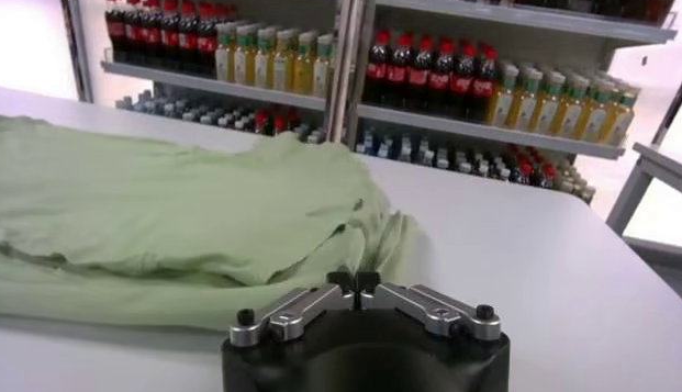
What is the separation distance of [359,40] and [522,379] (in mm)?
1107

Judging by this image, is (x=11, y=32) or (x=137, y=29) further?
(x=11, y=32)

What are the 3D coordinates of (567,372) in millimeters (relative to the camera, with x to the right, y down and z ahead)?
(163, 127, 257)

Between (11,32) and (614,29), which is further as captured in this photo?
(11,32)

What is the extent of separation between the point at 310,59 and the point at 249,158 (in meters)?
0.854

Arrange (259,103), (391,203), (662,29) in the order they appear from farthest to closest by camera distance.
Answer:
(259,103) > (662,29) > (391,203)

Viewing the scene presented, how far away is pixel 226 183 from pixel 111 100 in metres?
2.159

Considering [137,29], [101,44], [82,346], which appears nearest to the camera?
[82,346]

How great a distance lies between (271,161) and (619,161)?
168.0 centimetres

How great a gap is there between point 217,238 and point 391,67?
1026mm

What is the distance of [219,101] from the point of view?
157.9 centimetres

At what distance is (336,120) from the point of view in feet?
3.895

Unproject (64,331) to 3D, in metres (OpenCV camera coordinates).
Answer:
(-0.179, 0.087, 0.235)

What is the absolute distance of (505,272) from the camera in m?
0.357

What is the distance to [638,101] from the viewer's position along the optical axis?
1.463 meters

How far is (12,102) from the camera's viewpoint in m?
0.601

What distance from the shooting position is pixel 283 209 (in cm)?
38.5

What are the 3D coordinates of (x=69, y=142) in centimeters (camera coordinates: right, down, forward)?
(-35.1, -6.9, 47.1)

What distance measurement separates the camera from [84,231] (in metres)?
0.313

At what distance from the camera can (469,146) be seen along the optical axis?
1462 mm

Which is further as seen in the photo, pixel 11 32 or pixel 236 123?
pixel 11 32

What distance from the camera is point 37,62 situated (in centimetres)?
211.2

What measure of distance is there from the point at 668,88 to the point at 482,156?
0.807m
